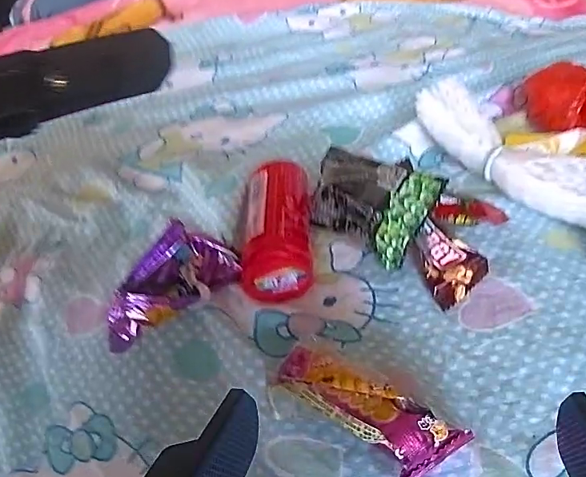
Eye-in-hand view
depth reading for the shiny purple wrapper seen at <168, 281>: 220 millimeters
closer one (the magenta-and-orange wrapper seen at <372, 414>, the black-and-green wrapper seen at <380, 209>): the magenta-and-orange wrapper
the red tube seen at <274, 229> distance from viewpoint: 241 millimeters
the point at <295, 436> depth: 184 millimeters
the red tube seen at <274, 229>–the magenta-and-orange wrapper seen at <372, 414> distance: 111 millimeters
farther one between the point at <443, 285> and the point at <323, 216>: the point at <323, 216>
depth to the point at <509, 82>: 335 millimeters
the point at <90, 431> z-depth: 204 millimeters
